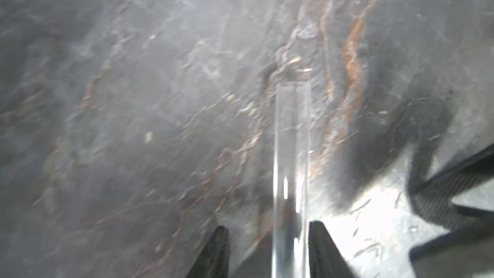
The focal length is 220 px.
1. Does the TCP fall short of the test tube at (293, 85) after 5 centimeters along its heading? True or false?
false
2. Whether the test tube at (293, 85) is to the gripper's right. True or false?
true
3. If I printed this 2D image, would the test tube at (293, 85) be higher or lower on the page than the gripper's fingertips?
higher
